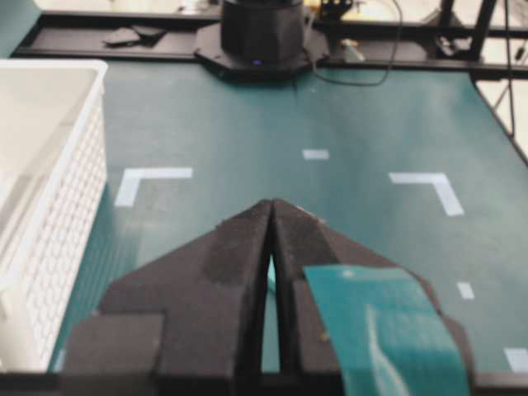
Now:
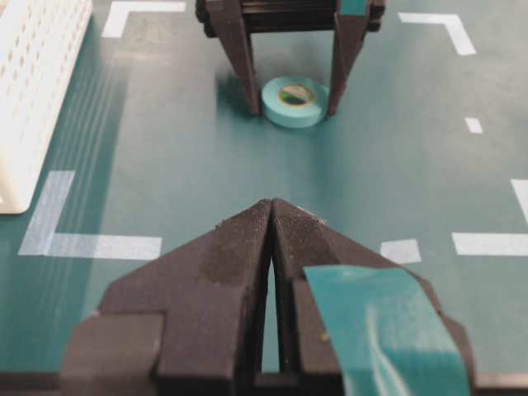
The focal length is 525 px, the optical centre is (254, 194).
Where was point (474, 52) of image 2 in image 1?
[462, 211]
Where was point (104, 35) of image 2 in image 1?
[117, 203]
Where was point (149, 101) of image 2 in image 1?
hidden
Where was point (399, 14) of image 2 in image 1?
[390, 174]
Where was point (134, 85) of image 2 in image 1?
[144, 255]
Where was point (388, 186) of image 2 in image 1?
hidden
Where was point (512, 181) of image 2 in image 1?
[506, 350]
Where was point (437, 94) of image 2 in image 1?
[429, 257]
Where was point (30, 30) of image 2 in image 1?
[50, 224]
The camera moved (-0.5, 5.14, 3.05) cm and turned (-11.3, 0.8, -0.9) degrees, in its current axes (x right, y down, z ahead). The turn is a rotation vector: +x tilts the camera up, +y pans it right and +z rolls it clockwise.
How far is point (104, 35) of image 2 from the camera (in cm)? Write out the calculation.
In image 1: (117, 203)
Lens distortion: small
Corrected for the turn = (117, 203) rotated by (11.3, -0.8, 0.9) degrees = (107, 96)
Disparity in y = 96 - 35 = 61 px
Pixels from centre = 96 - 194 = -98 px
Depth = (focal length · move down - pixels from centre · move ahead) / disparity = (525 · 5.14 - (-98) · 3.05) / 61 = (2698.5 - (-298.9)) / 61 = 2997.4 / 61 = 49.1 cm
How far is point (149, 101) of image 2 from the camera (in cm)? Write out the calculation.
In image 1: hidden, so can't triangulate
Depth ≈ 42.5 cm
